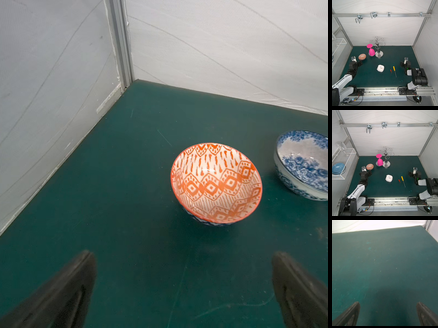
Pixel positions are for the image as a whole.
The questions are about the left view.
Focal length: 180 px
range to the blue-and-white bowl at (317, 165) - 10.5 inches
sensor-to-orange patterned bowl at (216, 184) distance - 10.2 inches
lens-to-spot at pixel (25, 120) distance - 11.7 inches
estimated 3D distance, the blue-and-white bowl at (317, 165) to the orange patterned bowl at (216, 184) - 6.7 inches
